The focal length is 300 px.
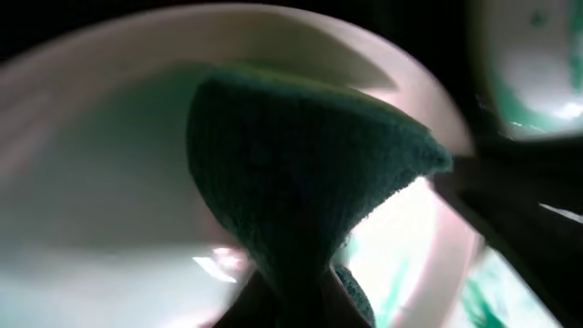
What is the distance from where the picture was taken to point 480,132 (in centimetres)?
13.5

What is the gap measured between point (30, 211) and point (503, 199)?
14.8 centimetres

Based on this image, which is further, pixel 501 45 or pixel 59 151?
pixel 501 45

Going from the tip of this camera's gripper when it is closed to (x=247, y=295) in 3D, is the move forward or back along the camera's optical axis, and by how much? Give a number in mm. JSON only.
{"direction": "back", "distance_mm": 29}

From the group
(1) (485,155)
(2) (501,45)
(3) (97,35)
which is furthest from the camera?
(2) (501,45)

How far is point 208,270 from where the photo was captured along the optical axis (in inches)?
4.34

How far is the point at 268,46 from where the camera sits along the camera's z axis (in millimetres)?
88

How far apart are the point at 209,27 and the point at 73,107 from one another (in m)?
0.04

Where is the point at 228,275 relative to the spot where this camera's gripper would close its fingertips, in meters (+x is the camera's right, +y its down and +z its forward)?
(-0.024, 0.008, 0.016)

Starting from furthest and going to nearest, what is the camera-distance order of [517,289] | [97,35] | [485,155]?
[517,289], [485,155], [97,35]

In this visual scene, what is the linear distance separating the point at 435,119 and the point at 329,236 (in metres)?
0.06

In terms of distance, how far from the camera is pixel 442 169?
106 mm

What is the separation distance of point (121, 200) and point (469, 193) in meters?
0.12

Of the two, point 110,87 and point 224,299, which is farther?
point 224,299

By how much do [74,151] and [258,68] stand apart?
0.191 ft

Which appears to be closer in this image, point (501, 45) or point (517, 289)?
point (501, 45)

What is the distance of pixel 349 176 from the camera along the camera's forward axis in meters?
0.08

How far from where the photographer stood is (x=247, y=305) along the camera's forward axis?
0.06 meters

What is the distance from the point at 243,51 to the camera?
8.7 cm

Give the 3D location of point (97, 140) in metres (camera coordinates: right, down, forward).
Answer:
(-0.056, -0.007, 0.085)

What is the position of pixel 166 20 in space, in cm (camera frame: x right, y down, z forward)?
(-3.3, -3.7, 7.5)

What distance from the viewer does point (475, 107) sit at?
129 millimetres

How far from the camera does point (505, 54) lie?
4.64 inches

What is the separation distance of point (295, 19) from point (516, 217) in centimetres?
9.5

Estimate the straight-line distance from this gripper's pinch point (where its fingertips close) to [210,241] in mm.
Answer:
31

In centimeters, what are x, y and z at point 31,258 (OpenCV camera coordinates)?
(-8.0, 2.9, 8.9)

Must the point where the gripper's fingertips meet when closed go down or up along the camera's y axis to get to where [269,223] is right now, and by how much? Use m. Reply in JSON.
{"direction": "up", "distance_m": 0.018}
